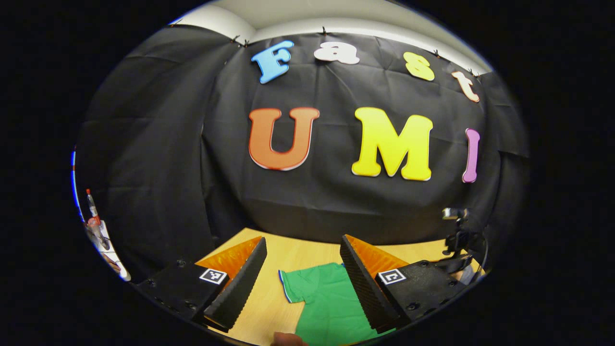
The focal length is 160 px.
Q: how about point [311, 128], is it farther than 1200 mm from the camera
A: no
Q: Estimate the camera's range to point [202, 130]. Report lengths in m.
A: 0.620
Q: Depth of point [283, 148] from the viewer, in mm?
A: 583
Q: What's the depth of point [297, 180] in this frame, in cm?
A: 56.0
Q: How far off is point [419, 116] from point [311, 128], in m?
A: 0.452
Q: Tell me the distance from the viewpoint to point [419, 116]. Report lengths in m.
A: 0.448
